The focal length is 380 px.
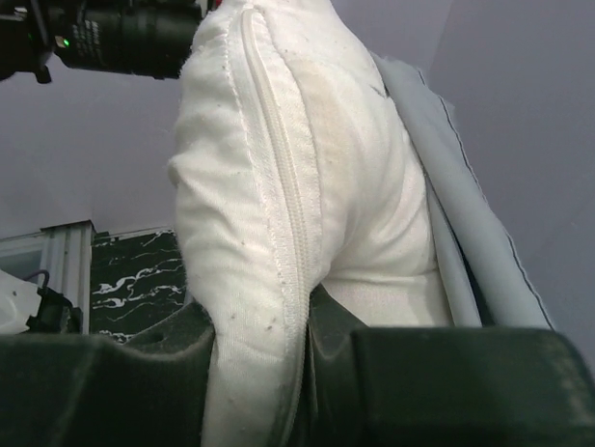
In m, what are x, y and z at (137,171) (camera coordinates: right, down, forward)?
(-0.324, -0.105, 0.762)

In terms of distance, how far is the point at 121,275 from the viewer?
719 mm

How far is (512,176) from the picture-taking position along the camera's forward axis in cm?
67.5

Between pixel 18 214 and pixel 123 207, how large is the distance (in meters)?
0.194

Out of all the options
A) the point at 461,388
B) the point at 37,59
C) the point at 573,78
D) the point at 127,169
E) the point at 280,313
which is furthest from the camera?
the point at 127,169

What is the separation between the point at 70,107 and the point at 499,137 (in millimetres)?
754

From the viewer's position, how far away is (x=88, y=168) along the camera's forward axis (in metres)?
0.725

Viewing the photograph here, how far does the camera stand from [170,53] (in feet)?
0.917

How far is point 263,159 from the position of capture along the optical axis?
0.107 metres

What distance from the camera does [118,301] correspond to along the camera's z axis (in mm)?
677

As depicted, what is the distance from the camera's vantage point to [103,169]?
2.412ft

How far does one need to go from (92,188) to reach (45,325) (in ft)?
1.147

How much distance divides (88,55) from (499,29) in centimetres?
66.2

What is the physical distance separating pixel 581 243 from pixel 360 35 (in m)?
0.518

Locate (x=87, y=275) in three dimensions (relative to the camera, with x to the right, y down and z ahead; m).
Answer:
(-0.401, 0.099, 0.713)

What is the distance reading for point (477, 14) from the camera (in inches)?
26.98

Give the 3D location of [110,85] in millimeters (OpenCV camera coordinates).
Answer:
(-316, -232, 635)

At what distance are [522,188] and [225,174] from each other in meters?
0.692

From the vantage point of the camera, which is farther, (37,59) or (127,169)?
(127,169)

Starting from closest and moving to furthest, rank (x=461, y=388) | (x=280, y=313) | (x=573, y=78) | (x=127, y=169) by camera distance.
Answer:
(x=461, y=388) → (x=280, y=313) → (x=573, y=78) → (x=127, y=169)

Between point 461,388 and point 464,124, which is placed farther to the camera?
point 464,124

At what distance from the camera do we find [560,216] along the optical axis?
60.6 cm

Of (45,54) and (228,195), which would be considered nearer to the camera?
(228,195)
